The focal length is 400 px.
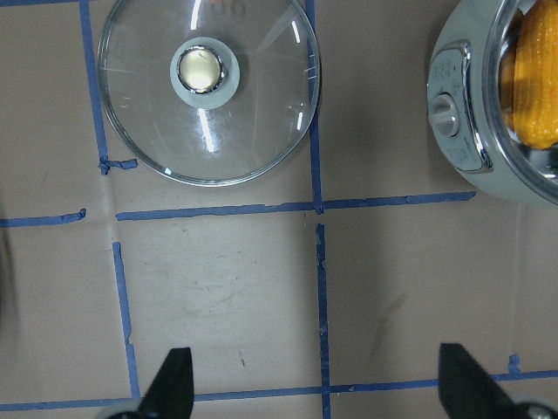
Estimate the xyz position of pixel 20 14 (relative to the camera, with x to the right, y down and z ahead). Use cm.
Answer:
(-27.6, -20.4, 42.1)

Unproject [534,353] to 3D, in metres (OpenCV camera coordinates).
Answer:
(0.315, 0.182, 0.503)

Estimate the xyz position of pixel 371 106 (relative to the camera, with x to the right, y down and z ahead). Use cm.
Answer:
(9.8, -11.2, 44.6)

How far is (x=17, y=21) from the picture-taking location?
0.42 metres

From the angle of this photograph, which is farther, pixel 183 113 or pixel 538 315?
pixel 538 315

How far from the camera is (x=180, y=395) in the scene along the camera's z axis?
0.13m

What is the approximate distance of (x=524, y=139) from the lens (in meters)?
0.38

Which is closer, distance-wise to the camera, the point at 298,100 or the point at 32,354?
the point at 298,100

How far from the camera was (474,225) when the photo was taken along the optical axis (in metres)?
0.47

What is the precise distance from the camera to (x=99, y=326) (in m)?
0.49

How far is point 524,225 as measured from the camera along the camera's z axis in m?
0.47

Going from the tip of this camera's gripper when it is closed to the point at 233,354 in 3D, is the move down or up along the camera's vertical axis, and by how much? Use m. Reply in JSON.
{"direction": "down", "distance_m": 0.121}

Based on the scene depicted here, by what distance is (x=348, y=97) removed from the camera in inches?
17.47

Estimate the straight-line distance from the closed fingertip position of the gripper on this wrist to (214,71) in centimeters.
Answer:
29.8

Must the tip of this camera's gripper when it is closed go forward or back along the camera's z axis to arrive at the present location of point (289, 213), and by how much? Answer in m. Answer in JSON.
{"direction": "forward", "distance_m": 0.306}

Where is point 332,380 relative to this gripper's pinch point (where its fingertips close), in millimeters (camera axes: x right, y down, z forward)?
(50, 156, 344)

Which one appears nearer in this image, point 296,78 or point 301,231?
point 296,78

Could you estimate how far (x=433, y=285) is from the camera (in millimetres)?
485

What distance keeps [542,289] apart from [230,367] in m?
0.39

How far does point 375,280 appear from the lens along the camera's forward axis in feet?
1.58

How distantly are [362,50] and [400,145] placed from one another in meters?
0.11

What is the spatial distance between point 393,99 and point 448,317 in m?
0.27

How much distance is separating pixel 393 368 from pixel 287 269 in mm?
186

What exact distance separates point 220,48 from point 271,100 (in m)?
0.08

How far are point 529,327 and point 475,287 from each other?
0.295 ft
